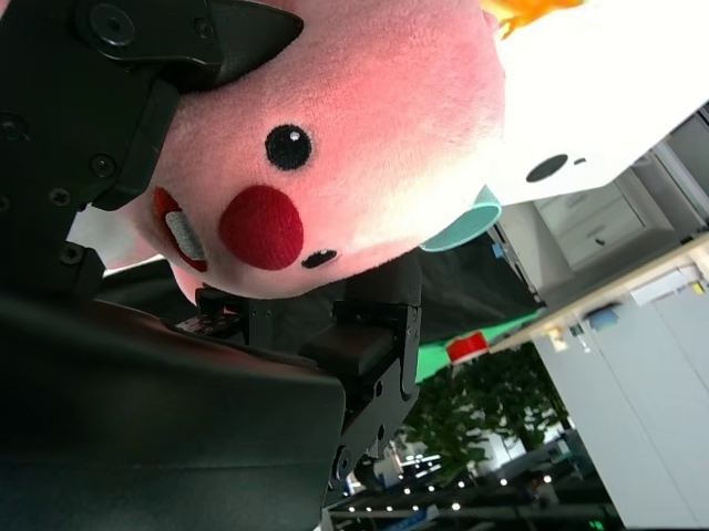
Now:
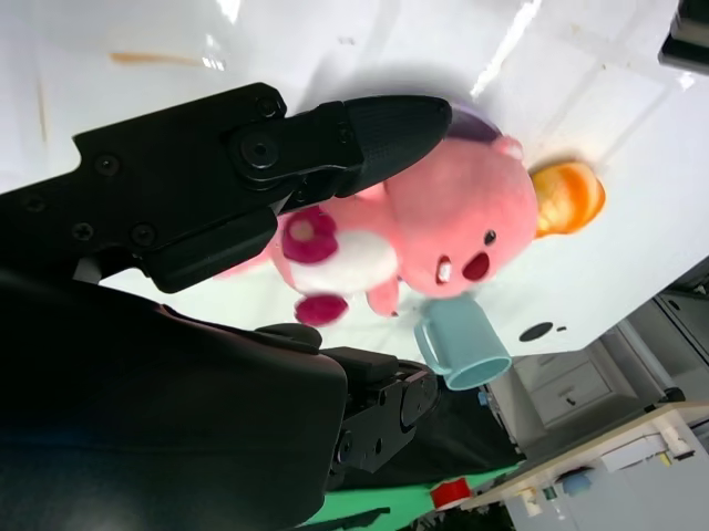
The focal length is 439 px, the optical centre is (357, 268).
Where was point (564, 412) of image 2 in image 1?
[592, 253]
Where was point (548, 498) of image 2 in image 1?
[575, 334]
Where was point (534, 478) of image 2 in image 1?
[561, 318]
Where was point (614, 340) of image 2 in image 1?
[651, 170]
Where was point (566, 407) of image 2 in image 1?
[595, 248]
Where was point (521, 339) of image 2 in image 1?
[528, 179]
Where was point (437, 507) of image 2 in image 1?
[452, 360]
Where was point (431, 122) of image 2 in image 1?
moved
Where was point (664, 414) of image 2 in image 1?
[701, 244]
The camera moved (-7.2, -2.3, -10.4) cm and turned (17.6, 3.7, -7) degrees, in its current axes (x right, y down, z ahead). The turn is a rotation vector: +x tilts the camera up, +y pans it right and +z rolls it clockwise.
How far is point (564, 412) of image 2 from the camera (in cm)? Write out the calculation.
Match in image 1: (592, 253)
Lens distortion: small
Without the rotation = (592, 253) rotated by (-17.6, -3.7, 7) degrees = (558, 417)
Shift in x = 558 − 564 = -6 px, too small to triangulate
Depth by eye ≈ 189.6 cm
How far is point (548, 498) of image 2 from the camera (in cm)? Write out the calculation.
Match in image 1: (575, 334)
Lens distortion: small
Without the rotation = (575, 334) rotated by (-17.6, -3.7, 7) degrees = (543, 507)
Shift in y = 507 − 498 = 9 px, too small to triangulate
Depth by eye ≈ 217.4 cm
